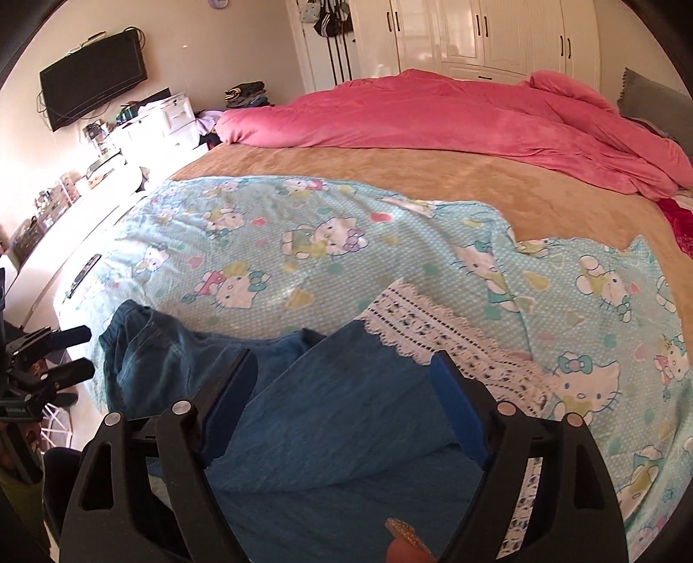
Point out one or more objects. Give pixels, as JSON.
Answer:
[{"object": "white lace-edged cloth", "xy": [442, 334]}]

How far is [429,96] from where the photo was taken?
0.575 metres

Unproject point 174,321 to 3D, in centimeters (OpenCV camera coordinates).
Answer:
(-21.4, 4.6, 28.4)

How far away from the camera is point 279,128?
68.2 cm

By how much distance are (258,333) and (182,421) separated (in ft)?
0.761

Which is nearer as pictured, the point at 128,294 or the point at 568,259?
the point at 568,259

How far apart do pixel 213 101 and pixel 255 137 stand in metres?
1.720

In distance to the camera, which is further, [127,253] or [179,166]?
[179,166]

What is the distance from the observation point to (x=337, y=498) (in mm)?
156

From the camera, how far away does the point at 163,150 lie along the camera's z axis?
122.2 cm

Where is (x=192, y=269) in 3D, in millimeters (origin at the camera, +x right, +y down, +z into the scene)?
(-250, -25, 387)

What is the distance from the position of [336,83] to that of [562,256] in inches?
137.78

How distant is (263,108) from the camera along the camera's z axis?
72.1cm

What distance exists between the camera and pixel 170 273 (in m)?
0.388

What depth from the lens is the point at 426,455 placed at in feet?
0.553

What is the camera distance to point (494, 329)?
0.245 metres

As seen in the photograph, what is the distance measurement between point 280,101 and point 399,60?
145.3cm

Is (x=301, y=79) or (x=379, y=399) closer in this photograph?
(x=379, y=399)
